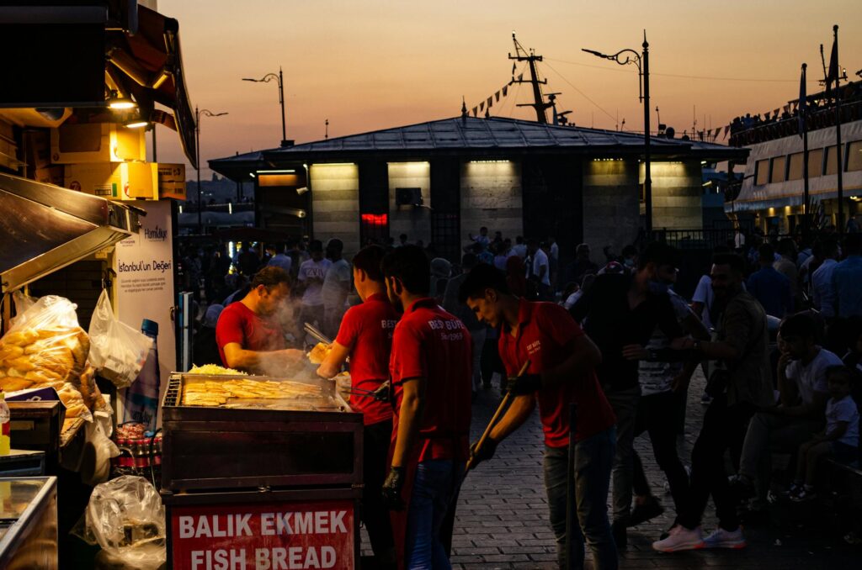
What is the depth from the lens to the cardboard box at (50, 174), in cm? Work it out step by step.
Edges: (33, 175), (64, 175)
Physical span across the view ≈ 33.1 cm
Apparent span = 64 - 33 = 31 px
Focal length ≈ 1050 px
Depth = focal length × physical span / apparent span = 1050 × 33.1 / 31 = 1121.1 cm
